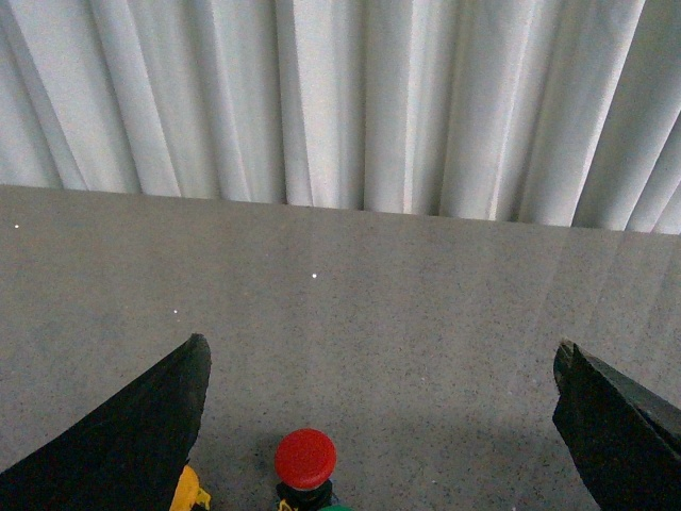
the red button at pixel (305, 457) left-right relation to gripper: Left
the red button at pixel (305, 457) approach depth from the jaw tips: 86 mm
gripper line to the red button at pixel (305, 457), vertical (wrist cam): Down: 162 mm
